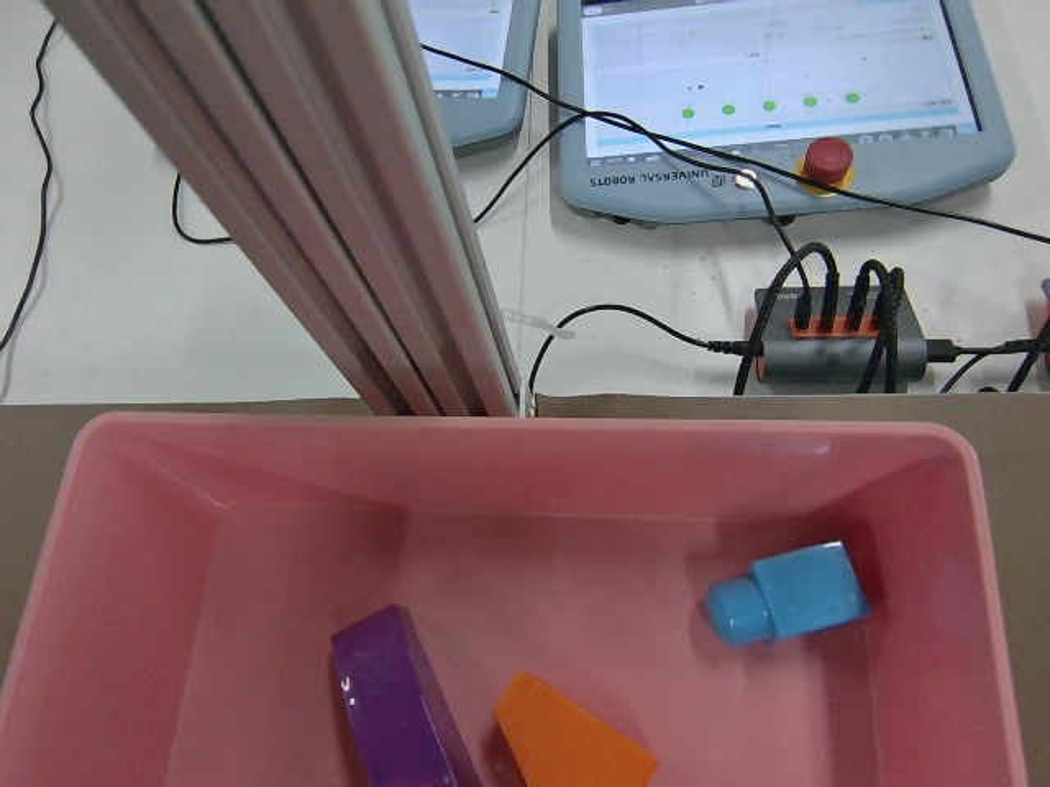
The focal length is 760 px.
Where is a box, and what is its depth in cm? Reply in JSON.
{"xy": [245, 477], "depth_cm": 34.1}
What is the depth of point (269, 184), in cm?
18.8
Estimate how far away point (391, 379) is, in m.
0.298
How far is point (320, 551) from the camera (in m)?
0.363
